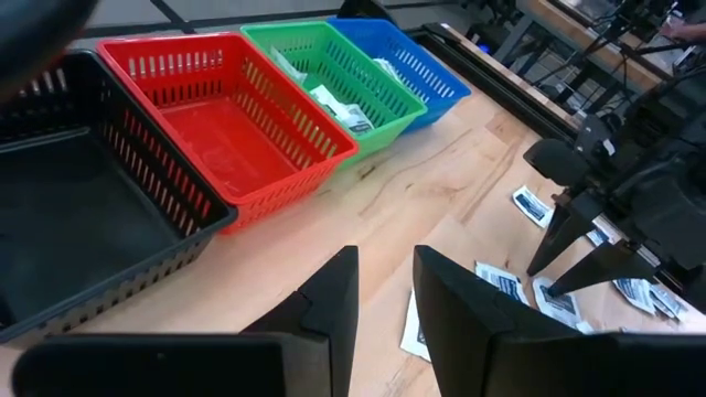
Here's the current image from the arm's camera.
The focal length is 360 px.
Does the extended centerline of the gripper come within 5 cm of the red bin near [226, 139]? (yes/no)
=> No
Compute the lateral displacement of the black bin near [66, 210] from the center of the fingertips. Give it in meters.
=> About 0.179 m to the left.
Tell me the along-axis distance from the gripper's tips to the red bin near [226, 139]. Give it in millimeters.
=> Still 196 mm.
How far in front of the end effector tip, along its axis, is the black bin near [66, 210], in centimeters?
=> About 9.6 cm along the axis.
